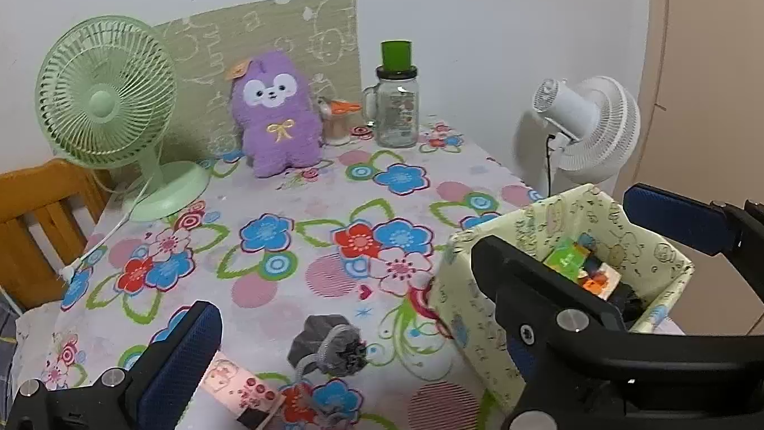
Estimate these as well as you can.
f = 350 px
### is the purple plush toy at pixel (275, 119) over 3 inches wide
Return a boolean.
True

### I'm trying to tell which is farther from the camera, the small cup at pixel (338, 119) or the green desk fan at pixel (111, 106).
small cup

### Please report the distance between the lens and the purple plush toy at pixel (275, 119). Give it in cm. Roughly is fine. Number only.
53

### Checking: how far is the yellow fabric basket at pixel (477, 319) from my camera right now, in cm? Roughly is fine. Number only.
23

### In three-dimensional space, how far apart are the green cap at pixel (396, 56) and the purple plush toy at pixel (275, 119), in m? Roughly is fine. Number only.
0.22

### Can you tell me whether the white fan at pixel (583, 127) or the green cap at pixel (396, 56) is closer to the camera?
green cap

